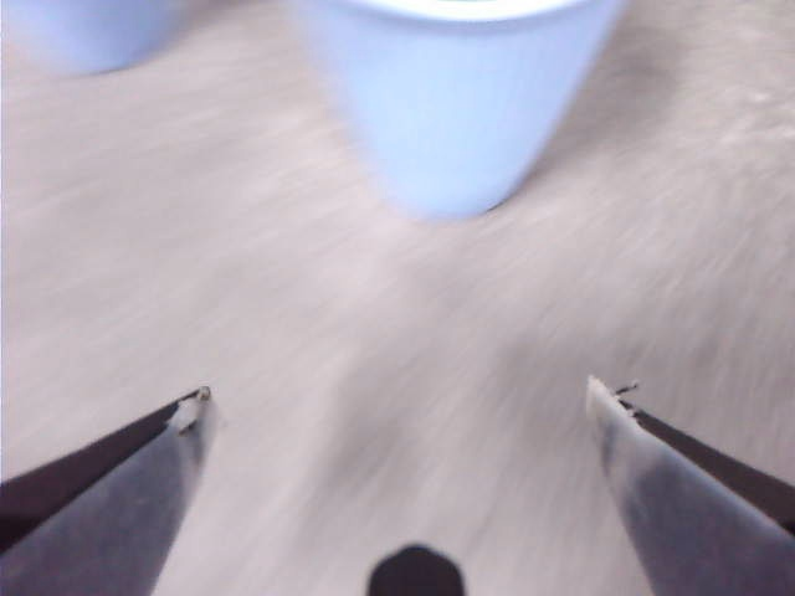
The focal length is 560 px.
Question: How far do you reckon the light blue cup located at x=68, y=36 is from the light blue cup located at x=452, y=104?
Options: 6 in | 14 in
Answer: 6 in

